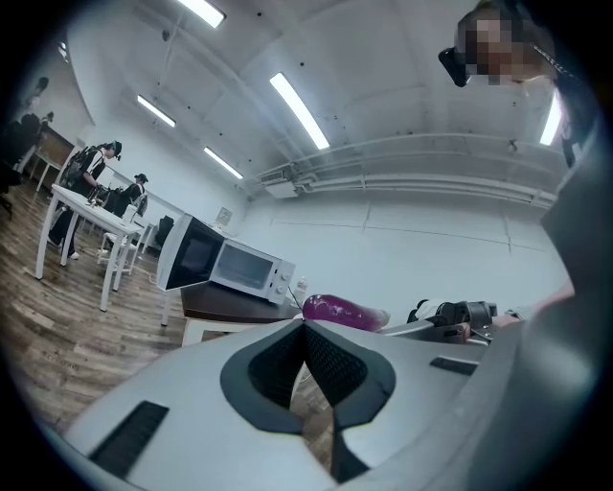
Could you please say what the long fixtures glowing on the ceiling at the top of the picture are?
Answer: Ceiling lights
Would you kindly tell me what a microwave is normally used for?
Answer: It is normally used for heating or cooking food.
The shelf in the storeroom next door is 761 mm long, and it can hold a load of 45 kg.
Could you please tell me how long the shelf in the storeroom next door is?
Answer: The shelf in the storeroom next door is 761 mm long.
Can you tell if point <276, 293> is closer to the camera than point <174, 210>?
Answer: Yes.
Point <269, 178>: how much farther than point <380, 251> in centimeters?
Answer: 122
So how far away from us is the microwave @ <243, 268> in this picture in centimeters?
Answer: 74
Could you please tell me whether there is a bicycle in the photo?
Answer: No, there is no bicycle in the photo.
